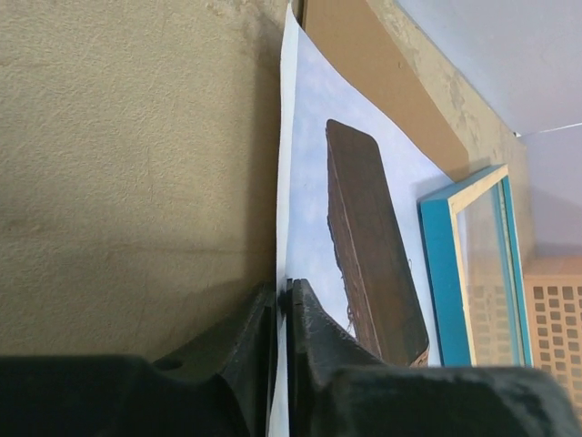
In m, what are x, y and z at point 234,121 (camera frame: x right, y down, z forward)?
(-0.021, -0.036, 0.148)

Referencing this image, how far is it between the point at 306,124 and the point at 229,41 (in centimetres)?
4.9

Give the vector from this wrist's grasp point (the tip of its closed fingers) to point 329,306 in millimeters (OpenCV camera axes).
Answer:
(21, 13, 29)

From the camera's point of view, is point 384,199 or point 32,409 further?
point 384,199

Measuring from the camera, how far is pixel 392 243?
23.9cm

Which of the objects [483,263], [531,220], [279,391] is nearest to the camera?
[279,391]

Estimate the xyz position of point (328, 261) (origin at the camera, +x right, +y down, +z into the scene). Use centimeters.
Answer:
(1.8, 2.0, 18.2)

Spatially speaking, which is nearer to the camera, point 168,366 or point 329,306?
point 168,366

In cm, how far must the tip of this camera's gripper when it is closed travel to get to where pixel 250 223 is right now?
2.7

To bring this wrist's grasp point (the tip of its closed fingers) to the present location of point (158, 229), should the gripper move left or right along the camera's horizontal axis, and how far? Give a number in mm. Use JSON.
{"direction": "left", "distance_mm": 37}

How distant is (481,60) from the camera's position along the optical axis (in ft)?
1.641

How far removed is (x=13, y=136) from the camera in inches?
3.61

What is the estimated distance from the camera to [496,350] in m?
0.448

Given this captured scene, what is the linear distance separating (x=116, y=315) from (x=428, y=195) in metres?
0.255

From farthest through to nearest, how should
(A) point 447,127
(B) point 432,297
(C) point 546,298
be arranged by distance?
(C) point 546,298 → (A) point 447,127 → (B) point 432,297

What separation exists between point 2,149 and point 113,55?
0.136 feet

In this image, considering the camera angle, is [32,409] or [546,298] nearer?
[32,409]

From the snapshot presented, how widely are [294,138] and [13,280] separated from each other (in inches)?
4.55

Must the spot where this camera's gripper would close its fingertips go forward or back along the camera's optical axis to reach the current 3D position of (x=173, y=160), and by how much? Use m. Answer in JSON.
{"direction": "back", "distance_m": 0.023}

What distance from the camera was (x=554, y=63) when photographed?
0.528 m

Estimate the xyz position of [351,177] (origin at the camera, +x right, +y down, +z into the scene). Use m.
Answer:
(0.032, -0.022, 0.208)

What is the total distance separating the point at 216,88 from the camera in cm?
14.3

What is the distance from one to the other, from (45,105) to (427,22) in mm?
398

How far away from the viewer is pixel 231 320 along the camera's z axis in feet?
0.327

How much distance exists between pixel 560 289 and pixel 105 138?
2.362 feet

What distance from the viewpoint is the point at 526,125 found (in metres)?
0.847

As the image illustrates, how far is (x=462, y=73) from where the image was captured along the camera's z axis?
53.4 centimetres
